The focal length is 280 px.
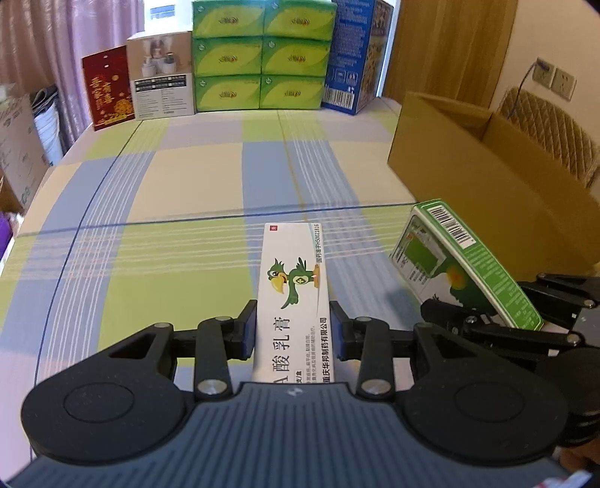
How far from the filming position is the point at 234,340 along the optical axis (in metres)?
0.100

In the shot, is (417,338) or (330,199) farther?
(330,199)

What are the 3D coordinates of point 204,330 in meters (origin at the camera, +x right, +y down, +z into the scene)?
(-0.031, 0.032, 0.091)

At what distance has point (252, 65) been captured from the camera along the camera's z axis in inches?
18.16

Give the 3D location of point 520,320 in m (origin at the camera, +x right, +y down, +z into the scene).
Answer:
(0.124, 0.044, 0.112)

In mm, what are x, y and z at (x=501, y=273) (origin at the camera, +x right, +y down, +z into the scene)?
(125, 21, 134)

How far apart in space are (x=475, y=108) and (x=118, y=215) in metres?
0.565

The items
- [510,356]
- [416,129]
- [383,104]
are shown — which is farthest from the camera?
[383,104]

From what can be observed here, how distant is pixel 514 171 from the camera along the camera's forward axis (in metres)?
0.364

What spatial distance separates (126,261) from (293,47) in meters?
0.468

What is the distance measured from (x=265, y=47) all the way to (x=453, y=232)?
0.480 m

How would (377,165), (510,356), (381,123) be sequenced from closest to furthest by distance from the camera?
(510,356) → (377,165) → (381,123)

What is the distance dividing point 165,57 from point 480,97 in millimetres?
989

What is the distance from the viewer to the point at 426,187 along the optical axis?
0.340m

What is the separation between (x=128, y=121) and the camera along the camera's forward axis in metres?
0.482

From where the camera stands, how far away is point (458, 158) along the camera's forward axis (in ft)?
0.880

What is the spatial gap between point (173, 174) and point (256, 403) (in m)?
0.370

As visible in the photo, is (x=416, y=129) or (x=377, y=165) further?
(x=377, y=165)

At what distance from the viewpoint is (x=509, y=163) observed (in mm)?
373

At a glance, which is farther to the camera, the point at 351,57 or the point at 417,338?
the point at 351,57

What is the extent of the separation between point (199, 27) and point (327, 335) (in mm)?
528

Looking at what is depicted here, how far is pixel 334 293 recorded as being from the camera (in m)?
0.255

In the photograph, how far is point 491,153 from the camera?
21.8 cm
